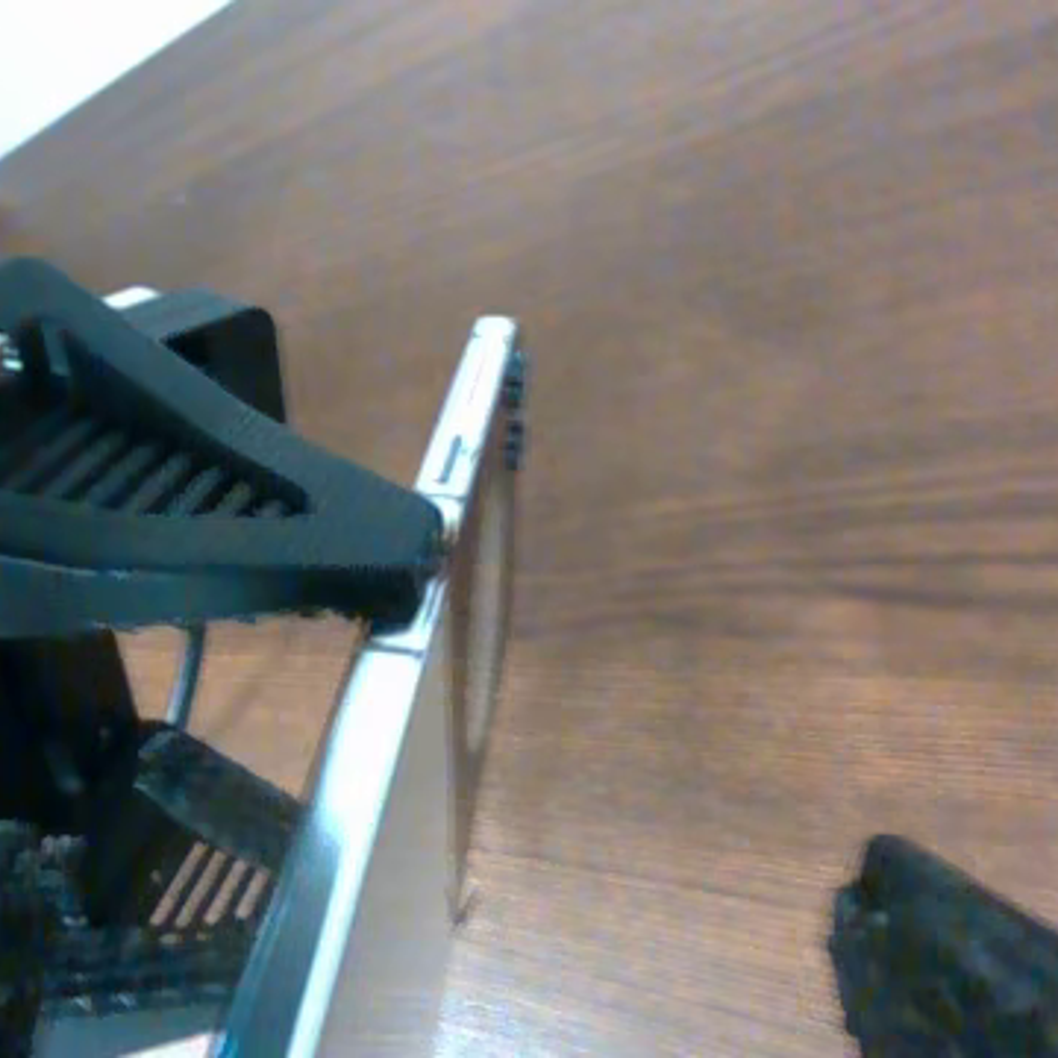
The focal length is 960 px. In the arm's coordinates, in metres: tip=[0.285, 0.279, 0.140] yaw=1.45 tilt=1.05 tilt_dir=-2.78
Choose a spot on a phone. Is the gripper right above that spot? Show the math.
Phone: pixel (395, 733)
Spot straight below the gripper: (457, 876)
Offset right in the picture ≈ 0.001 m
Offset up in the picture ≈ 0.012 m
Picture right, in the arm's axes = (cos(yaw), sin(yaw)) = (cos(1.45), sin(1.45)) = (0.121, 0.993)
Picture up, in the arm's axes = (-sin(yaw), cos(yaw)) = (-0.993, 0.121)
Move = offset right · picture right + offset up · picture up = 0.001 · (0.121, 0.993) + 0.012 · (-0.993, 0.121) = (-0.012, 0.002) m
Target = tip + move = (0.285, 0.279) + (-0.012, 0.002) = (0.273, 0.281) m
Distance to move = √((-0.012)² + 0.002²) = 0.012 m
Lined up (within 0.02 m)? 0.012 < 0.02, so yes
